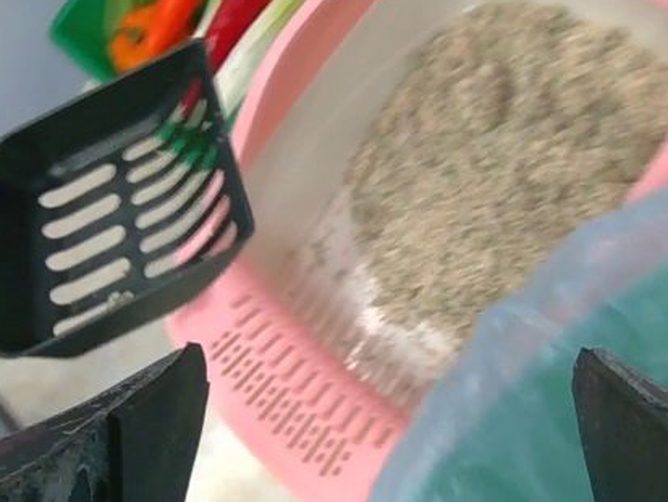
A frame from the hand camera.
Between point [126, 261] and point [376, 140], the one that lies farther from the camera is point [376, 140].
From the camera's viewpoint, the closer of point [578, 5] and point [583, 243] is point [583, 243].
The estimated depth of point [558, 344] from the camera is 0.19m.
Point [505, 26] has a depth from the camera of 0.49m.
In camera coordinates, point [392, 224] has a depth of 0.52m.
